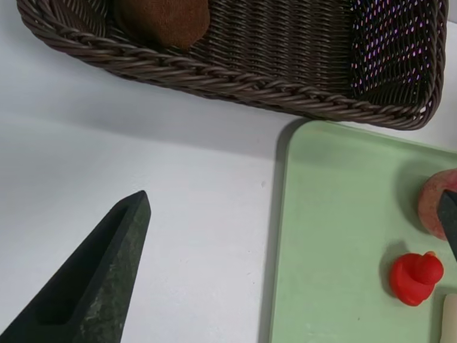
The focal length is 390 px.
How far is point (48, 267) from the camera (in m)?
0.299
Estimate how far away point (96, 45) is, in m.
0.236
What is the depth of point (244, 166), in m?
0.354
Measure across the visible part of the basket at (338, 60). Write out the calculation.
Real size ~ 25.9 cm
Edges: (91, 64), (444, 64)
Size in the image = 444 - 91 = 353 px
